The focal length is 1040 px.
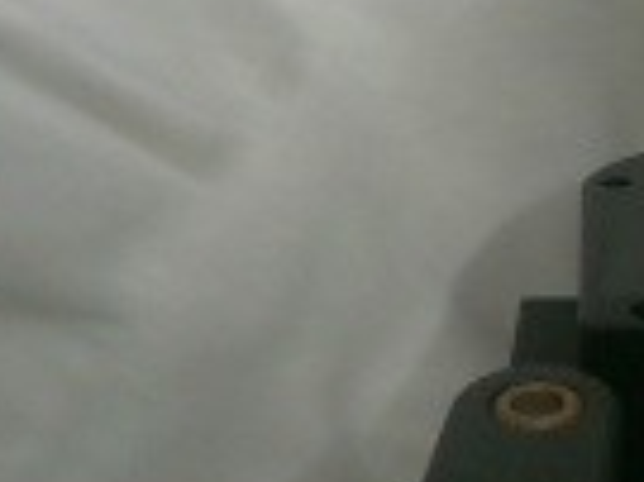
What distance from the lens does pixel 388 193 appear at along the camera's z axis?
0.481 feet

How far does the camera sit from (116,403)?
14.5 centimetres

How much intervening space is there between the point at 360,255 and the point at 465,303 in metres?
0.02

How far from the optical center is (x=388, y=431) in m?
0.13

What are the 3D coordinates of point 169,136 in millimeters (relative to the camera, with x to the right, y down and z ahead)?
(-20, -15, 158)

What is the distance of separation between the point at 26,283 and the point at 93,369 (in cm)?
1.5

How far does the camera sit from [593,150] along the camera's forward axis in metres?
0.15

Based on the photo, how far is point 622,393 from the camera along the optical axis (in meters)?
0.08

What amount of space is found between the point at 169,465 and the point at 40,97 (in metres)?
0.06

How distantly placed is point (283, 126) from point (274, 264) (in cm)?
2.3

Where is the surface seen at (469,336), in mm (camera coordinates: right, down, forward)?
(19, 12, 130)

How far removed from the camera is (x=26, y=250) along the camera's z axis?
0.496ft

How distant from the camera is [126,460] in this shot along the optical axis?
14.2 cm

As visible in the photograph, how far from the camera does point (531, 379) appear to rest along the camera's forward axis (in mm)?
75

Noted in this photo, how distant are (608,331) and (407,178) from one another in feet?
0.24

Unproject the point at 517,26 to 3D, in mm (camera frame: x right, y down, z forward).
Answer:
(31, -34, 163)

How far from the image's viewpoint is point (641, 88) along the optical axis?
0.15 m

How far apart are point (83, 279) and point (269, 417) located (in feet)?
0.11
